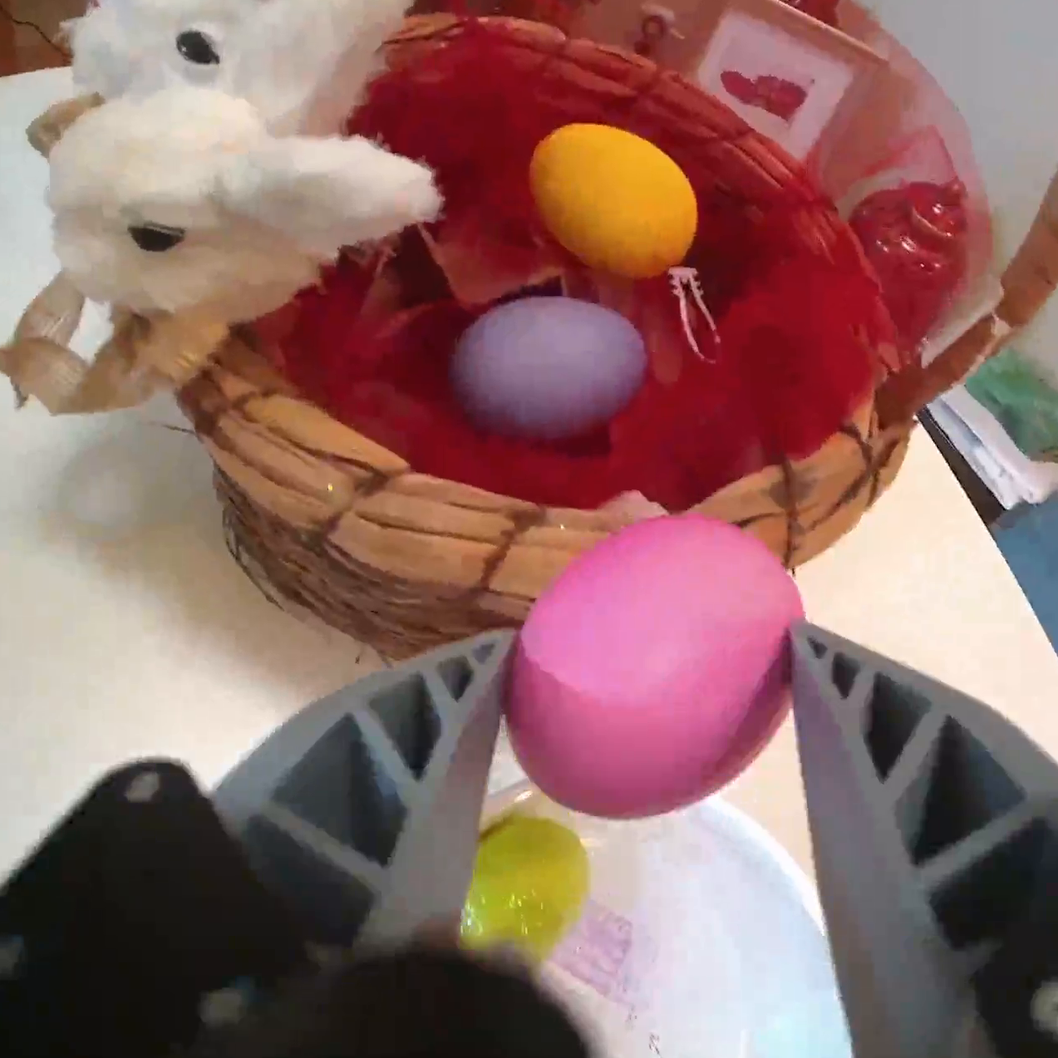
- the yellow egg located at (612, 199) span across: 52 millimetres.
- farther target (the pink egg located at (649, 662), the yellow egg located at (612, 199)): The yellow egg.
- point-to-point distance the pink egg located at (649, 662)–the yellow egg located at (612, 199): 150 millimetres.
